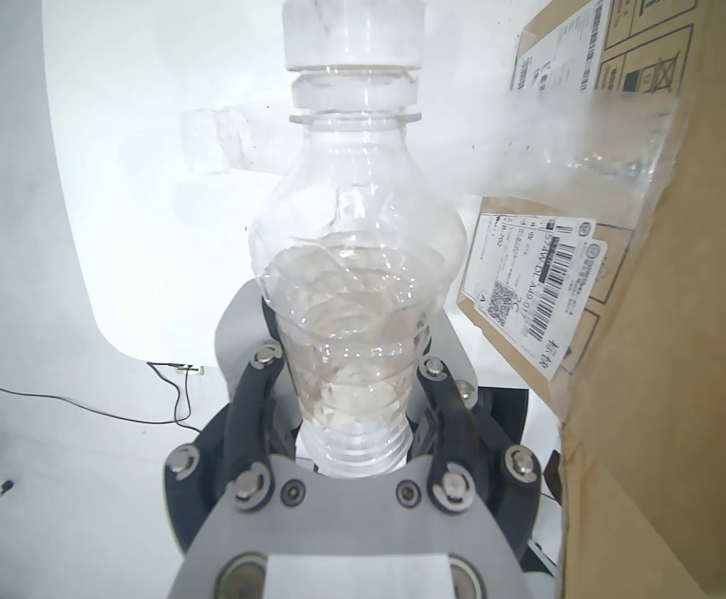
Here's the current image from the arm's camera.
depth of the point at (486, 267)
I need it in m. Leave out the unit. 0.22
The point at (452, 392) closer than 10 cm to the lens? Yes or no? Yes.
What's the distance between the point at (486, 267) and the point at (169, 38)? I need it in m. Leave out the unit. 0.31
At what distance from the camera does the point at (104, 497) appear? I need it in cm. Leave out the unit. 134
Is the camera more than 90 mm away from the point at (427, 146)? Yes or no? Yes.
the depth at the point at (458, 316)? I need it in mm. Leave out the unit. 283
